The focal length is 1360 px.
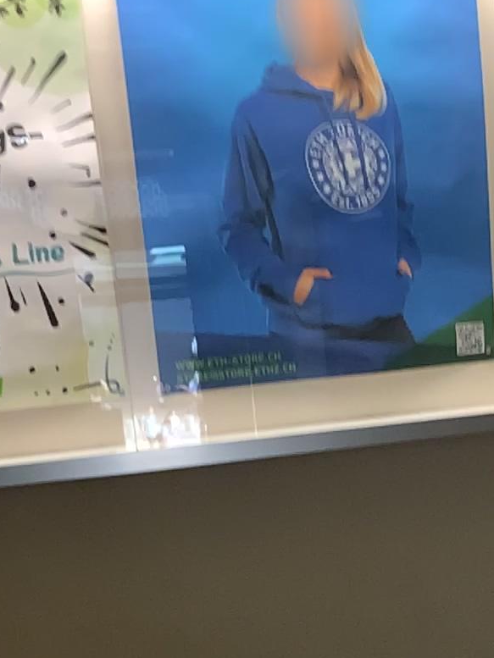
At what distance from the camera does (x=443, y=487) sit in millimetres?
3386

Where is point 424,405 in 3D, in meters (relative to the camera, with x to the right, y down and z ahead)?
(0.43, 0.18, 3.29)

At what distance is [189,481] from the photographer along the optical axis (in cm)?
329

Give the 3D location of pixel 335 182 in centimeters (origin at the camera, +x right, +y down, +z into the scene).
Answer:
(21, -34, 327)

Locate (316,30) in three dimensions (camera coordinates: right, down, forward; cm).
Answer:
(16, -68, 324)

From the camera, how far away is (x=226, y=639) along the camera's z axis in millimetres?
3324

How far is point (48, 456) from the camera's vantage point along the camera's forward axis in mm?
3140

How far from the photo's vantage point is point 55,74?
318cm

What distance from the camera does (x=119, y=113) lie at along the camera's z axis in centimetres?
319

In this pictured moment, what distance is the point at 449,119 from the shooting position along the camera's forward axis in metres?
3.29

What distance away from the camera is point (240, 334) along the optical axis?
3.25 meters

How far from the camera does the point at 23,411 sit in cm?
318
